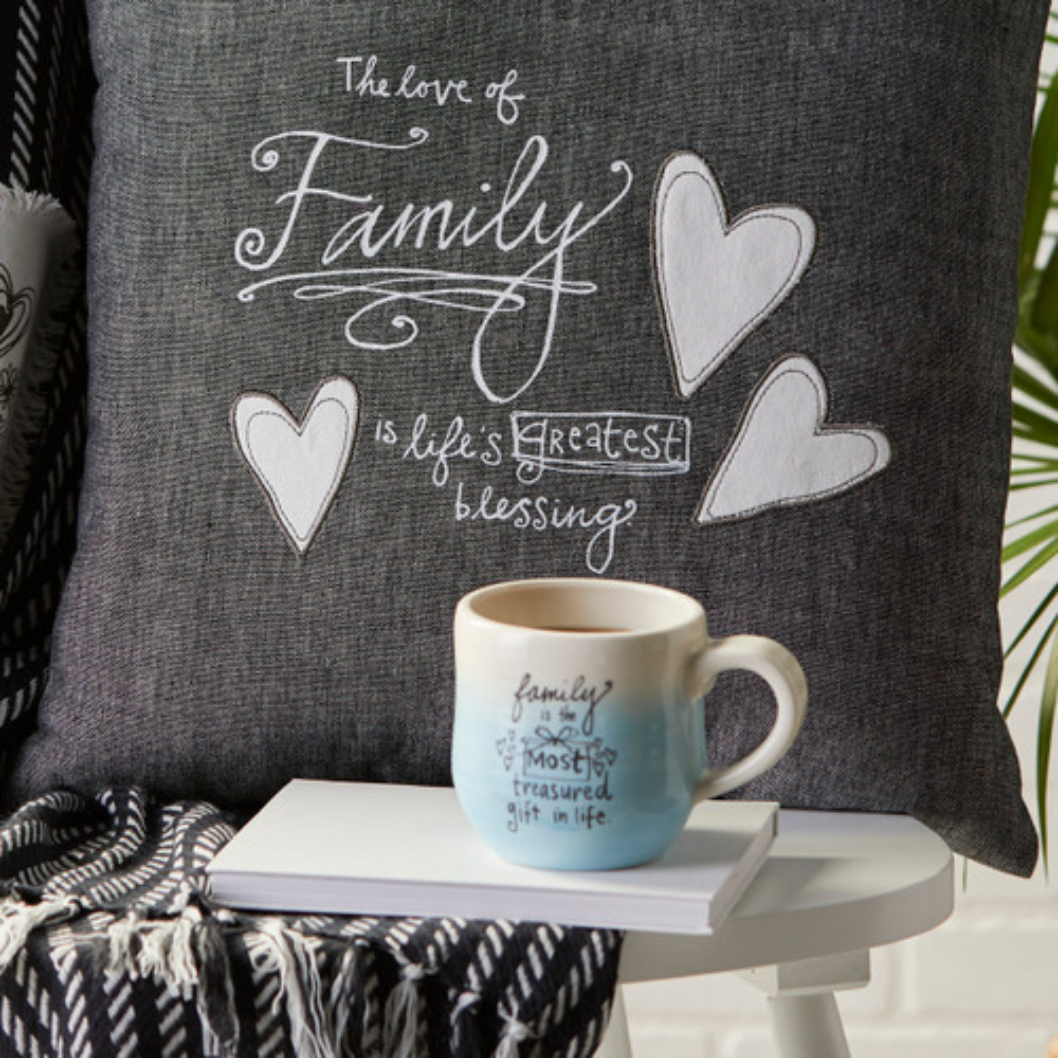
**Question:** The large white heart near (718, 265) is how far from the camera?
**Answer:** 0.976 meters

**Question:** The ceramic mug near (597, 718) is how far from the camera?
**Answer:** 0.841 meters

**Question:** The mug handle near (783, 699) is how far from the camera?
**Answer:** 0.871 meters

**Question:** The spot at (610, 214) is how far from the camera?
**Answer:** 0.979 meters

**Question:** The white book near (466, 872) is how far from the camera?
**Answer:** 0.864 meters

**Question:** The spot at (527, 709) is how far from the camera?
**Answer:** 0.846 meters

